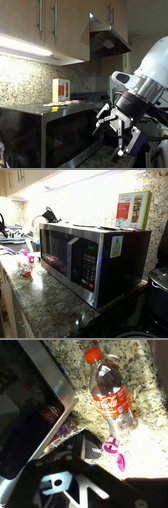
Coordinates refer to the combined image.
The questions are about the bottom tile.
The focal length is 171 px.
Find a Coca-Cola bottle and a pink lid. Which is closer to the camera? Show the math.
Coca-Cola bottle: pixel (111, 397), depth ≈ 32.2 cm
Pink lid: pixel (121, 462), depth ≈ 47.5 cm
Depths: 32.2 < 47.5
Closer: Coca-Cola bottle
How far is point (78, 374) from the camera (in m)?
0.399
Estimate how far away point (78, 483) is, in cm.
9.7
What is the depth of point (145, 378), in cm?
34.5
